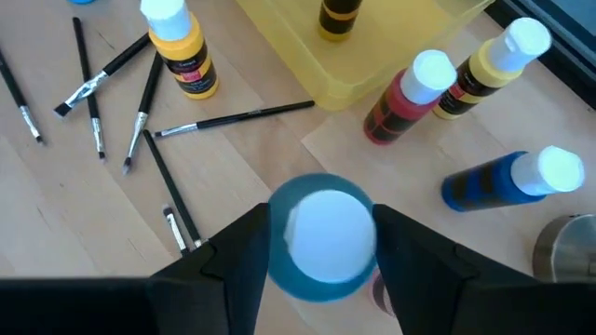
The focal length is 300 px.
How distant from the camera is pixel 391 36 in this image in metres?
0.298

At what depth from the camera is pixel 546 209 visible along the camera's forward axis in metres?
0.264

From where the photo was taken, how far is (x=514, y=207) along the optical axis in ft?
0.865

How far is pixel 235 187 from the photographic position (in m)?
0.253

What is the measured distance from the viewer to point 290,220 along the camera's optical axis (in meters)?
0.091

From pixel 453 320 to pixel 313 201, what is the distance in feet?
0.149

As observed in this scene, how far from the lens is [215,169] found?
0.838ft

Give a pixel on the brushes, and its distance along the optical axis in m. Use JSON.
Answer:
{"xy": [234, 118], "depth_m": 0.263}

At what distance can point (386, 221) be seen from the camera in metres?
0.092

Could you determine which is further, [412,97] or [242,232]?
[412,97]

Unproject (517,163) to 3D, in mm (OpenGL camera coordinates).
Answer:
(137, 1, -186)

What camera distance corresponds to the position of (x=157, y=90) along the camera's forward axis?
0.269 meters

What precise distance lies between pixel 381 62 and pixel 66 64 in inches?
11.37

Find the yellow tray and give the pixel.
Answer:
(391,56)

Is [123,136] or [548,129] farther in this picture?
[548,129]

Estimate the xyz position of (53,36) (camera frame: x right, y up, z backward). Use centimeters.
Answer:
(-22.3, 11.8, -27.5)

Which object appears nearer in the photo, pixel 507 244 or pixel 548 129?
pixel 507 244

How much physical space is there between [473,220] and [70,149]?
348mm

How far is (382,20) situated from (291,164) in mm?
174
